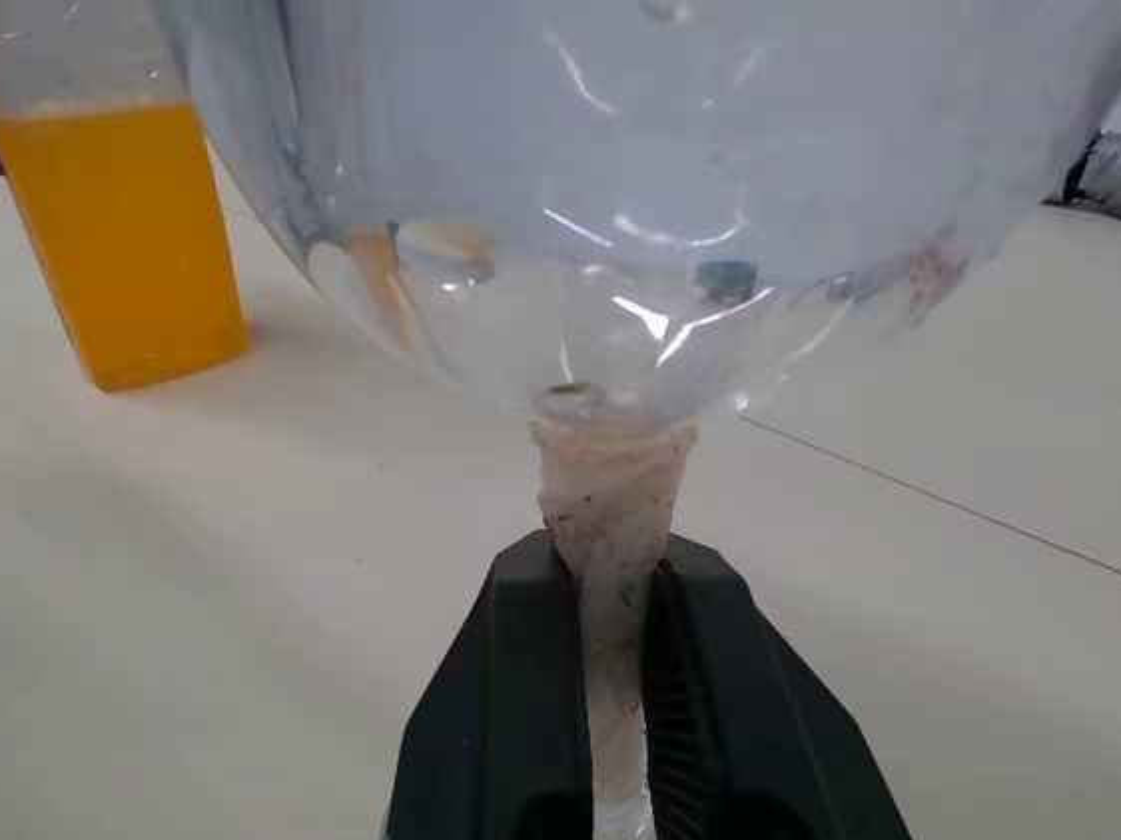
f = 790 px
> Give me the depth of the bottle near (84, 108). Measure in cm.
Estimated at 22.8 cm.
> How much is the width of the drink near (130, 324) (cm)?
Approximately 5.7 cm.
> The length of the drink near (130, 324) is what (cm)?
Around 8.4 cm, longest side.
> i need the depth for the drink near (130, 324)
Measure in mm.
Its depth is about 256 mm.
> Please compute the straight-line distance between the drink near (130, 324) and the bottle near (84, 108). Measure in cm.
Just about 6.5 cm.
